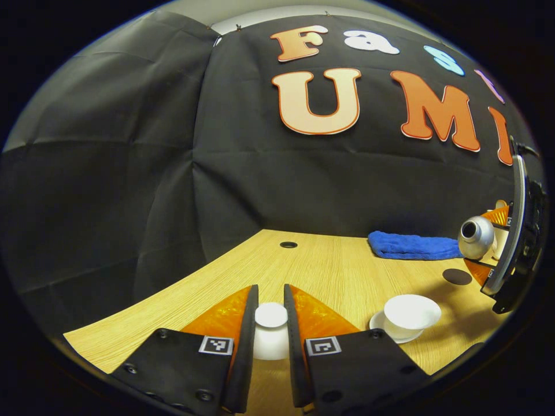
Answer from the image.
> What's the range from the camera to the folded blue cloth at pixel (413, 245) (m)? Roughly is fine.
~0.45m
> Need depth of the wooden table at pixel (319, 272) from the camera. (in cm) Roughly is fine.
~40cm
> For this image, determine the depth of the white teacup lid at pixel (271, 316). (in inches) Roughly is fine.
~4in
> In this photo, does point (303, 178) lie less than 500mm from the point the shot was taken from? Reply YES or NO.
NO
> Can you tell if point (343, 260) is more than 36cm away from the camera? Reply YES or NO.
YES
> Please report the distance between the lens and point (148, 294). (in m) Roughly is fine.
~0.41m
